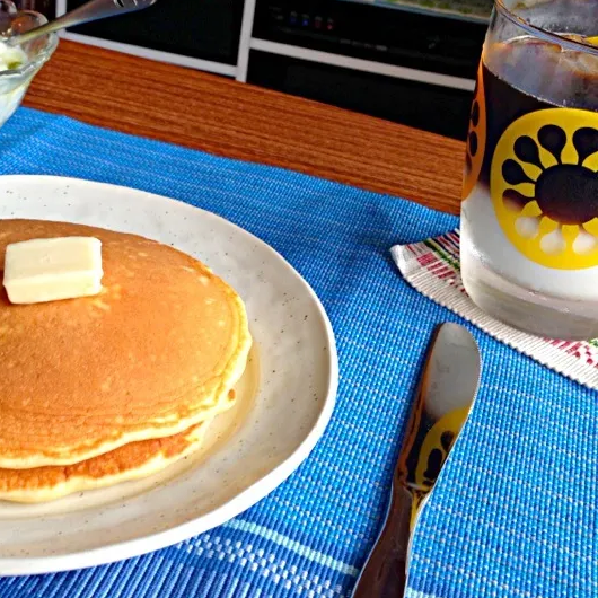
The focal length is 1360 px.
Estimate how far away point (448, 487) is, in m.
0.449
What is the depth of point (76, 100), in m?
0.670
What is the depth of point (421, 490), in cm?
44.2
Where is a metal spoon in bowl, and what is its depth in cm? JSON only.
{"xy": [100, 7], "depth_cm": 63.4}
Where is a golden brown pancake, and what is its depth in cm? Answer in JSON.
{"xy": [32, 355], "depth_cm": 43.8}
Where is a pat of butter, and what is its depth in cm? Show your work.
Pixel: (52, 269)
Opposite edges: (3, 276), (100, 262)
Size in pixels = √((100 - 3)² + (276 - 262)²) = 98 px
Real size ≈ 3.3 cm
Distance from the camera = focal length × real size / size in pixels = 1360 × 3.3 / 98 = 45.8 cm
